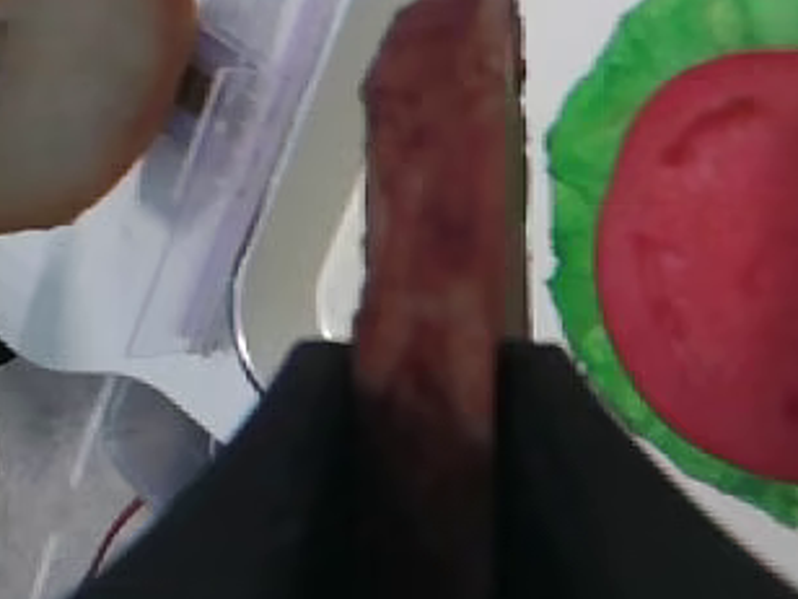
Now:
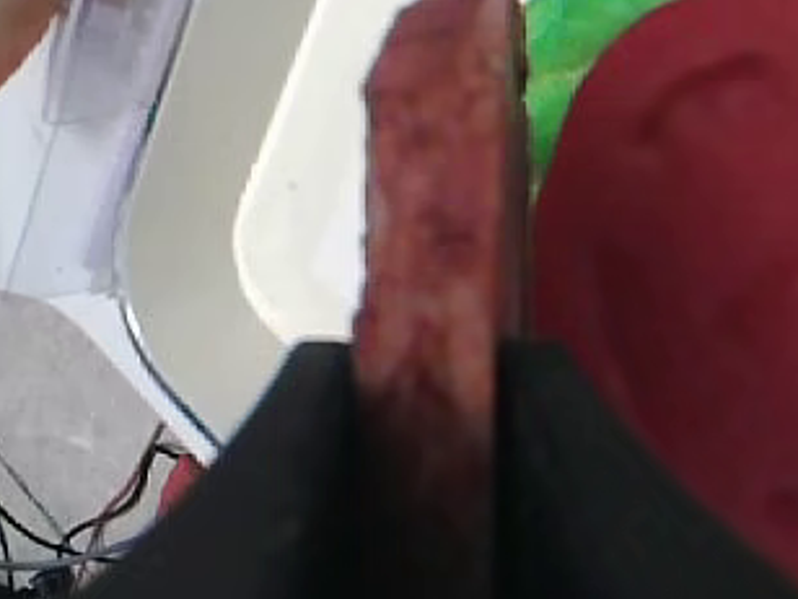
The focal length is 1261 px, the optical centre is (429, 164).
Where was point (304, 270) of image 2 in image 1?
hidden
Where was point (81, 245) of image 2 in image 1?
[180, 316]
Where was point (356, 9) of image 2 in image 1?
hidden
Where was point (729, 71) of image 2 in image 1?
[731, 111]
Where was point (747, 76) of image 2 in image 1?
[743, 113]
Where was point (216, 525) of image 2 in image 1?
on the gripper
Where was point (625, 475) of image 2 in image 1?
on the gripper
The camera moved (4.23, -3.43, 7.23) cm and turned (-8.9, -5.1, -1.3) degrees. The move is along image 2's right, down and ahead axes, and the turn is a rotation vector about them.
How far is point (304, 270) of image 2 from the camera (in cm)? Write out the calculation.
Same point in image 1: hidden, so can't triangulate
Depth ≈ 26.3 cm
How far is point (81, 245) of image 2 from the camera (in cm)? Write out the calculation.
Same point in image 1: (180, 316)
Lens distortion: small
Without the rotation = (180, 316) rotated by (8.9, 5.1, 1.3) degrees = (295, 114)
Disparity in x = 295 - 81 = 214 px
Pixels from centre = 295 - 429 = -134 px
Depth = (focal length × move right - pixels from centre × move ahead) / disparity = (1261 × 4.23 - (-134) × 7.23) / 214 = (5334.03 - (-968.82)) / 214 = 6302.85 / 214 = 29.5 cm
